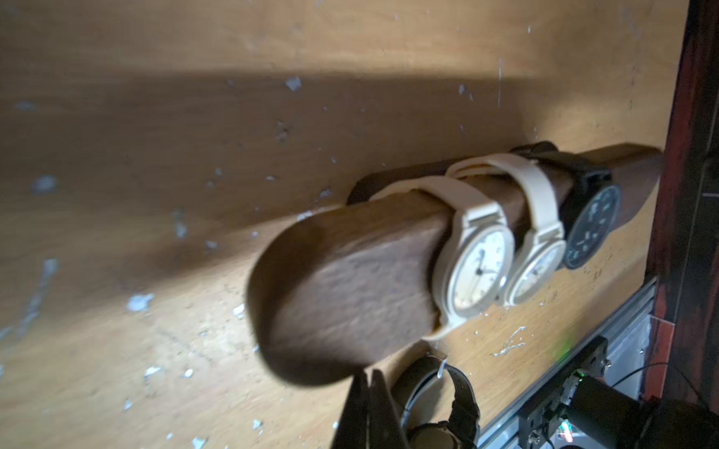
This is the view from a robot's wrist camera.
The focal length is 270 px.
**Question:** What's the distance to the spot at (531, 88) from the camera position in centimetres? Digits only.
**Answer:** 22.7

**Question:** How do the spot at (96, 114) and the spot at (462, 433) compare, which is closer to the camera?
**Answer:** spot at (96, 114)

**Question:** How far is the spot at (96, 114) to the spot at (301, 138) in centimetres? Digits only.
**Answer:** 7.9

**Question:** I'd like the distance from the camera to the spot at (121, 387). [centimetres] Digits only.
**Answer:** 12.2

**Question:** Measure how far the spot at (222, 226) and the spot at (329, 375) are from each other. [centimetres] Digits only.
**Answer:** 8.8

**Question:** Is the spot at (301, 138) more than 23 cm from where the picture was taken?
**Answer:** no

**Question:** Let me know the depth of the spot at (329, 375). [centimetres] Digits only.
**Answer:** 7.7

**Question:** How far does the spot at (222, 226) lie from the point of view of this shot in centimetres? Digits only.
**Answer:** 13.1

